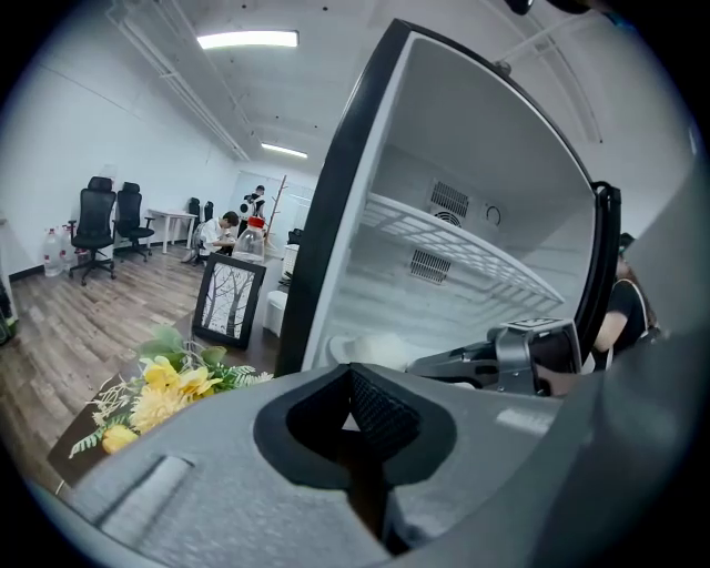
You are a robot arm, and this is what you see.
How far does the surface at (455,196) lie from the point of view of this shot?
29.4 centimeters

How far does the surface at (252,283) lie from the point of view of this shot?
27.0 centimeters

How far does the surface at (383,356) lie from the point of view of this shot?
21.0 centimeters

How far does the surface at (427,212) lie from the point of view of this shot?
29.7 centimeters

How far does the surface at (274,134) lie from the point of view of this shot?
296.2 centimeters

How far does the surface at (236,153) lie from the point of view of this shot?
309.0 centimeters

